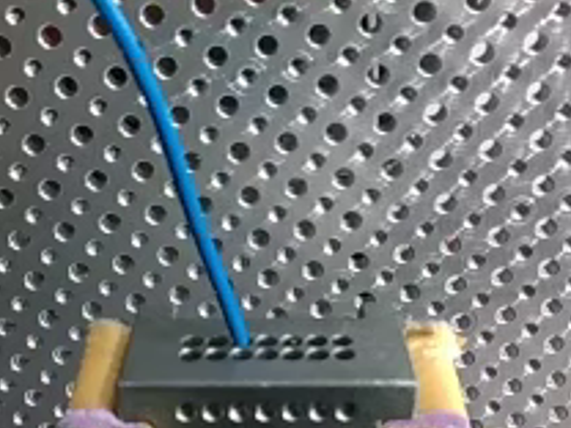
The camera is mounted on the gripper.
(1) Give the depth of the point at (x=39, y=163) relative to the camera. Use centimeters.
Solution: 33.3
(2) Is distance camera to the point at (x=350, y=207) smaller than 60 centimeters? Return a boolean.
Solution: true
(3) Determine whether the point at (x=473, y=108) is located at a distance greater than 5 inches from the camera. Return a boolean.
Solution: true
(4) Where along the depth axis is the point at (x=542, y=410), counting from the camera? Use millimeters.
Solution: 393
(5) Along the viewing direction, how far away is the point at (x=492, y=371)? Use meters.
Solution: 0.387
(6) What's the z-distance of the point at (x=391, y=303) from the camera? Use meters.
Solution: 0.366
